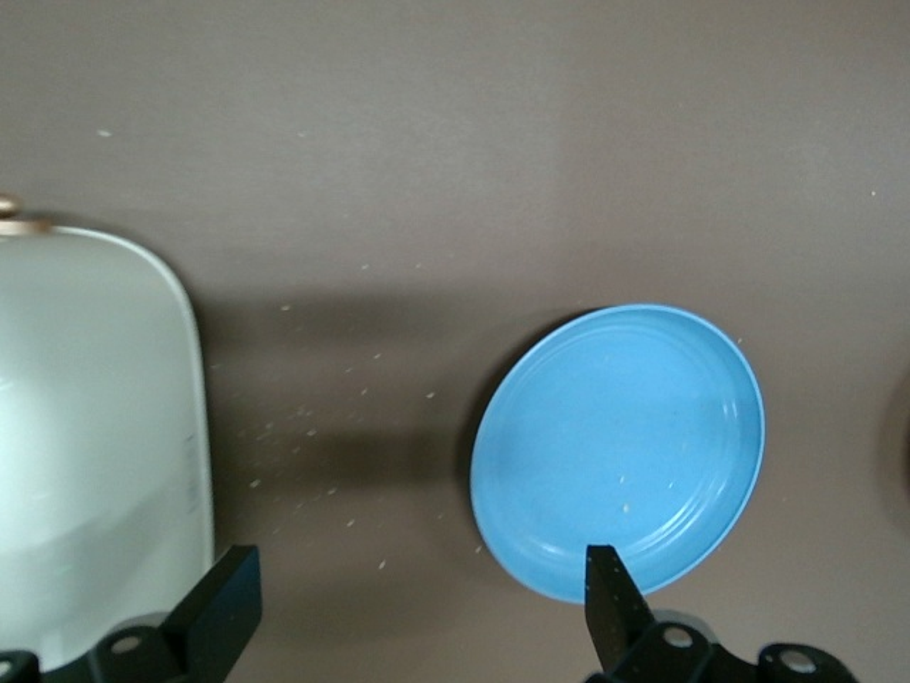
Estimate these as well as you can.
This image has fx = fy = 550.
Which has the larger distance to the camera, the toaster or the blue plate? the blue plate
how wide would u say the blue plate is 0.200 m
